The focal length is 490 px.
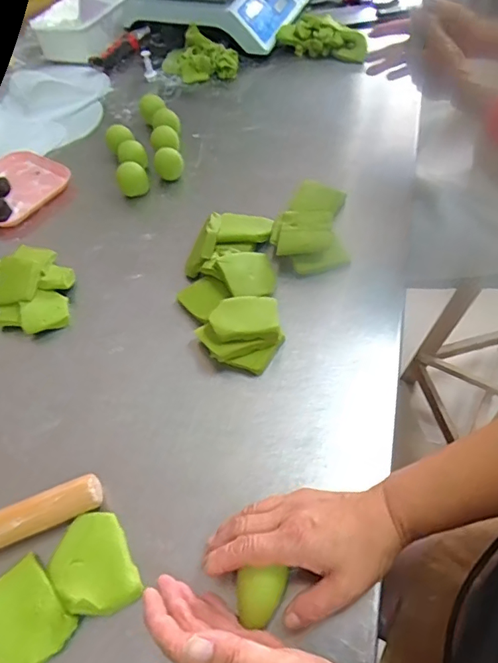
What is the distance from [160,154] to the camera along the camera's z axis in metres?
0.73

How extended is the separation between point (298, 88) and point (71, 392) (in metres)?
0.66

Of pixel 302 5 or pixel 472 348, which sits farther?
pixel 472 348

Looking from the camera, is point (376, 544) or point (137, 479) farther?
point (137, 479)

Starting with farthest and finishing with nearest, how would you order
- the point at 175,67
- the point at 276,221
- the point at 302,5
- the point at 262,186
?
the point at 302,5 > the point at 175,67 > the point at 262,186 > the point at 276,221

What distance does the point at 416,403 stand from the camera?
134.7cm

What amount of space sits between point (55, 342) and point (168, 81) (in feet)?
2.05

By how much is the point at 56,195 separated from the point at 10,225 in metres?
0.08

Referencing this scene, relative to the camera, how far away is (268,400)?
0.51 m

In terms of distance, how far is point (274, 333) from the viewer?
1.706ft

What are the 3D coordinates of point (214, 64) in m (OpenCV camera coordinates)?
(-0.068, -0.528, 0.941)

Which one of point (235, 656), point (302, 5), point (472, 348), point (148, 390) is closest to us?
point (235, 656)

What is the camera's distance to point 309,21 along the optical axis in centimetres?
98.5

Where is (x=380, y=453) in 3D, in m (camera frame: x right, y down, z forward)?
(0.126, 0.116, 0.473)

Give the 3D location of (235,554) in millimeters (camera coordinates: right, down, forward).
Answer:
(-10, 167, 376)

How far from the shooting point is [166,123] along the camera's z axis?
0.80 meters

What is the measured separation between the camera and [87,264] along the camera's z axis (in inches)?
25.59

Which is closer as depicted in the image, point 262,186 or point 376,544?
point 376,544

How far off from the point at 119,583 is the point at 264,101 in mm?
762

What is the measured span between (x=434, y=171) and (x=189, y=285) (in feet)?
1.41

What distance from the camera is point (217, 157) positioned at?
0.76 meters

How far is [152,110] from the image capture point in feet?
2.62

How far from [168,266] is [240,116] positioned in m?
0.38
